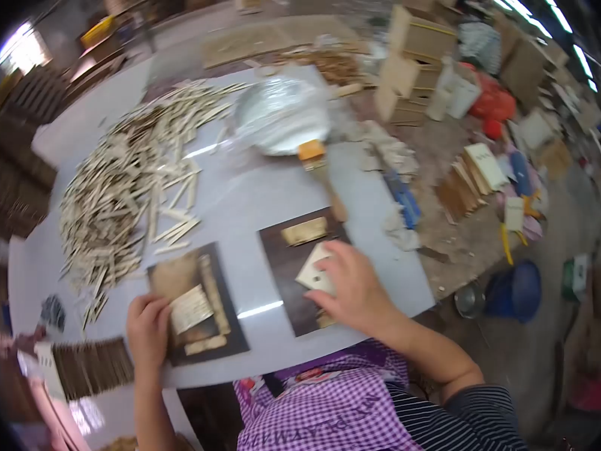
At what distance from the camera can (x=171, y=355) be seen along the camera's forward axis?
0.314 metres

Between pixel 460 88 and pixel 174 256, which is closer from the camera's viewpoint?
pixel 174 256

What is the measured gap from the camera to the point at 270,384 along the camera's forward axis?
0.366 metres

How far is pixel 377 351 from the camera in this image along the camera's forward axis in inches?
15.82

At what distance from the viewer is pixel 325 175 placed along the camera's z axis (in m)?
0.398

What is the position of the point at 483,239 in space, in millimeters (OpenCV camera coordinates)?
(423, 30, 409)

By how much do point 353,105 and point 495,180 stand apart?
415 mm

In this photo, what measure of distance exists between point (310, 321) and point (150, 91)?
32.07 inches

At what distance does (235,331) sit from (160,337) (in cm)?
12.9

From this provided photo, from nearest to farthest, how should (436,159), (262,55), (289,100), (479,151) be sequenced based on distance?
(479,151) < (289,100) < (436,159) < (262,55)

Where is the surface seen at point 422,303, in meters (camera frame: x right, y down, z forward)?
(0.221, 0.142, 0.362)

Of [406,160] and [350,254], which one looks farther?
[406,160]

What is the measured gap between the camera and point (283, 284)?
362 mm

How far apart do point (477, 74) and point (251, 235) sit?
77.5 centimetres

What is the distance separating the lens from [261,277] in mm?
368

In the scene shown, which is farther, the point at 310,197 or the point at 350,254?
the point at 310,197

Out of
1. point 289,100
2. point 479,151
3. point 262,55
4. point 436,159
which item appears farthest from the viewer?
point 262,55

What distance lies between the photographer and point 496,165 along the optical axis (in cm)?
30.2

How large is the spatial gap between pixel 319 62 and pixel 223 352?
76.4 cm

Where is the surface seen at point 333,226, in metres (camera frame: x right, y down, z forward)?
(0.055, 0.002, 0.392)

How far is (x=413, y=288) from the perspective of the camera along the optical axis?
1.199 ft

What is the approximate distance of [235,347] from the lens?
1.087 feet

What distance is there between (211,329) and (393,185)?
0.430 m
